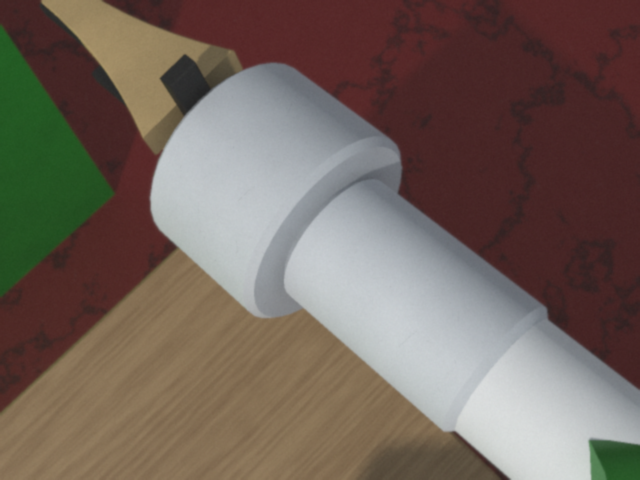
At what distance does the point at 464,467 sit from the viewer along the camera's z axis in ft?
1.643

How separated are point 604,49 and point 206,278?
1.040m

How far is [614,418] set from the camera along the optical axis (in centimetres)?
25.4

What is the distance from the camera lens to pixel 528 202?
132.1 centimetres

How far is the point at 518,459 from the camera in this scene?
0.263m

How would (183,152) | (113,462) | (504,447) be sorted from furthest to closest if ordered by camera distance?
(113,462), (183,152), (504,447)

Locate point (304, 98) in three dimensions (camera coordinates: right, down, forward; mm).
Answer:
(-5, -47, 305)

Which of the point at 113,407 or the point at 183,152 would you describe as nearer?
the point at 183,152

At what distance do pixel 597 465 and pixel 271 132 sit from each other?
139 millimetres

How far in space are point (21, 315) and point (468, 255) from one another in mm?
1088

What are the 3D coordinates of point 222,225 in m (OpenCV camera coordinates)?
(-0.031, -0.005, 0.293)

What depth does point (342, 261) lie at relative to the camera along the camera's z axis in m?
0.286

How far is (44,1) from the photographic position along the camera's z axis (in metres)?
0.346

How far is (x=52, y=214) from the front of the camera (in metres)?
1.202

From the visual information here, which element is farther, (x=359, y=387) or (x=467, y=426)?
(x=359, y=387)

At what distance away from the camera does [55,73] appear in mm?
1358

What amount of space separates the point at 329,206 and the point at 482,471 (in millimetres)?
264

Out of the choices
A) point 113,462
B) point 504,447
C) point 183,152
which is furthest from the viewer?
point 113,462

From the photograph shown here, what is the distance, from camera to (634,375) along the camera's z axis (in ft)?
4.137

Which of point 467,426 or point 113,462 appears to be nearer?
point 467,426

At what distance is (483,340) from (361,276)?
43mm

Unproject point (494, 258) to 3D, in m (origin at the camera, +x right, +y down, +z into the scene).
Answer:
(0.249, 0.026, 1.299)
